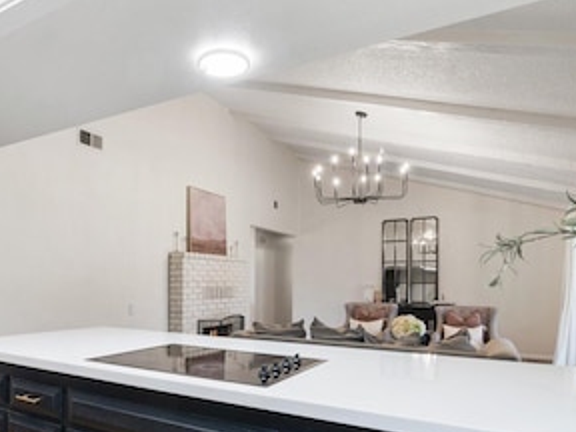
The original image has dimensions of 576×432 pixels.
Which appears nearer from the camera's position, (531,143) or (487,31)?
(487,31)

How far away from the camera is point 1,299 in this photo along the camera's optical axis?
3835 mm

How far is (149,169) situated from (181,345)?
12.8 feet

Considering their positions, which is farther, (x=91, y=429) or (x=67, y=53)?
(x=67, y=53)

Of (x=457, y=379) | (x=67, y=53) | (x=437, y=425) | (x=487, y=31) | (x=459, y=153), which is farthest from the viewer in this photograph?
(x=459, y=153)

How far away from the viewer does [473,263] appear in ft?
28.1

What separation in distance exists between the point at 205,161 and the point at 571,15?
512cm

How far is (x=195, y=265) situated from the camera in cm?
626

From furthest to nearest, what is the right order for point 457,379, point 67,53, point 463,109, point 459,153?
1. point 459,153
2. point 463,109
3. point 67,53
4. point 457,379

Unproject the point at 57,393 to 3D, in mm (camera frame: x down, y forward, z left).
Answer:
(694, 1727, 912)

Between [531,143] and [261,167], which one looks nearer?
[531,143]

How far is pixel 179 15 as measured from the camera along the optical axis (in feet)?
5.68

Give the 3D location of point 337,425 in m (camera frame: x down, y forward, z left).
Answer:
(0.55, 1.25, -0.12)

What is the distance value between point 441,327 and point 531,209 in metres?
2.69

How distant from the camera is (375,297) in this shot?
9.02 meters

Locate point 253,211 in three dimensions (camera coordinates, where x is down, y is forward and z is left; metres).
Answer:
(-0.04, 8.18, 0.65)

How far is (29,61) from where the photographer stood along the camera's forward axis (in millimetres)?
1969

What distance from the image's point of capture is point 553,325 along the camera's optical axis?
8.10 metres

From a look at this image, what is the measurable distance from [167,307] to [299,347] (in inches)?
160

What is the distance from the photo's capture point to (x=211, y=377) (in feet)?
4.96

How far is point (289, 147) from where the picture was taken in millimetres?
9501

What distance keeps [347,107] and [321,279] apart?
453cm

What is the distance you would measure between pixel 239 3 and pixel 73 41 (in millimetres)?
665
